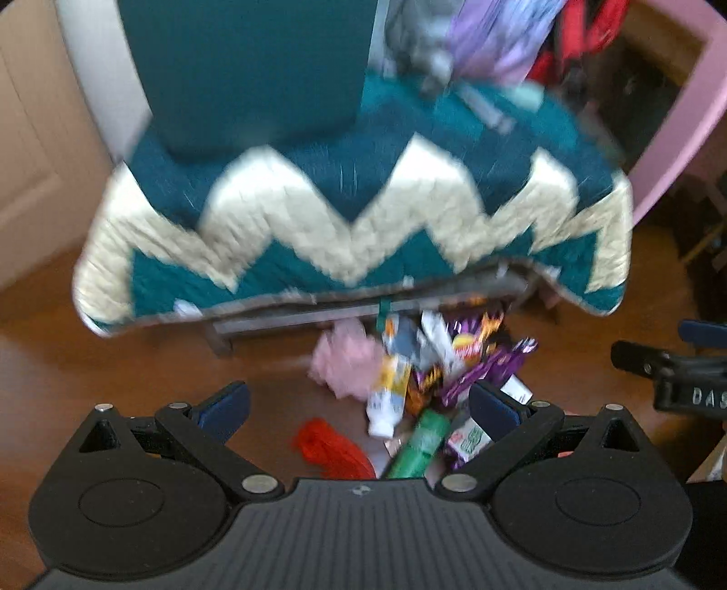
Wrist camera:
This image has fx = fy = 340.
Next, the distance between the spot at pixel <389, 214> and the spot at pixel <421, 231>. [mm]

45 millimeters.

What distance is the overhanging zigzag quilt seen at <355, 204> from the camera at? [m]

0.29 meters.

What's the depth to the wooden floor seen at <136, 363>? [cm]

54 centimeters.

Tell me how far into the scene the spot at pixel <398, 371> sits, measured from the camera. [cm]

53 centimeters.

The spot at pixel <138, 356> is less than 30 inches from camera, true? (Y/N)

Y.

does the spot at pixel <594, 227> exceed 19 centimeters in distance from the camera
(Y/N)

Y.

